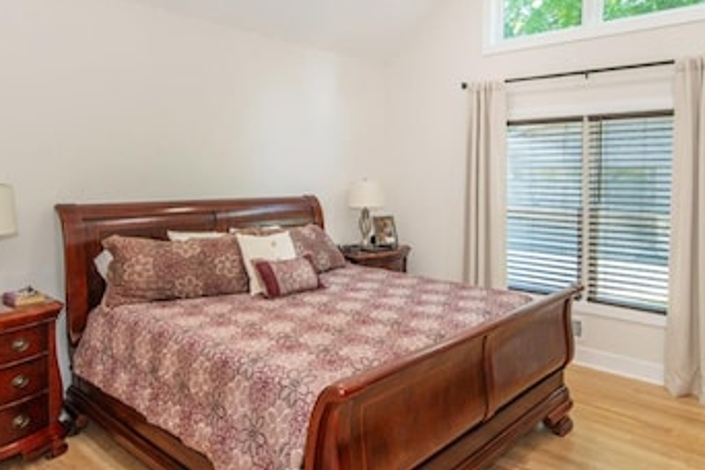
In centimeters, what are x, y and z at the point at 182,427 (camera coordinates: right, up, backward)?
(-69, -79, -241)

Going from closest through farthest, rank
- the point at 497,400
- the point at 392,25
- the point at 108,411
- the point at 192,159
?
the point at 497,400, the point at 108,411, the point at 192,159, the point at 392,25

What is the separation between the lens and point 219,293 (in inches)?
128

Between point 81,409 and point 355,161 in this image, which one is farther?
point 355,161

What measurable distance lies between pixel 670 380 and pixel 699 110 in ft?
5.91

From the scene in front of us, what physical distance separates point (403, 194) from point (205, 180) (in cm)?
195

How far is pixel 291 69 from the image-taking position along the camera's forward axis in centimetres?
452

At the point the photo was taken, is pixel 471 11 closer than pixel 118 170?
No

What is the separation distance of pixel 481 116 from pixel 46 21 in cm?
312

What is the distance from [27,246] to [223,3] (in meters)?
2.03

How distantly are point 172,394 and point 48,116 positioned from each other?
1915mm

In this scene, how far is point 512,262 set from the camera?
15.0 ft

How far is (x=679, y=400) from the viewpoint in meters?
3.44

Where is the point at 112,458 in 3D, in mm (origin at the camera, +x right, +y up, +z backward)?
(-1216, -1130, -3028)

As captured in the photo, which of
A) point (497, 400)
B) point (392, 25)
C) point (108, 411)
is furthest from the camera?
point (392, 25)

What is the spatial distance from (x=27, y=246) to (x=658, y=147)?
13.4ft

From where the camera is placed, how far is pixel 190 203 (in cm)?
380

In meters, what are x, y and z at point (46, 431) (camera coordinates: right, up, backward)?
(-1.53, -0.98, -3.00)

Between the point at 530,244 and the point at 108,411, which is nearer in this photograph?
the point at 108,411

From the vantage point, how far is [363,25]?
180 inches

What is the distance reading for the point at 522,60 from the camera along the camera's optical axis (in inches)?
164

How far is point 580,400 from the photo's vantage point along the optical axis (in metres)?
3.52

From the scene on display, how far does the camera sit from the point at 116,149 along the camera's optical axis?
3.62 metres
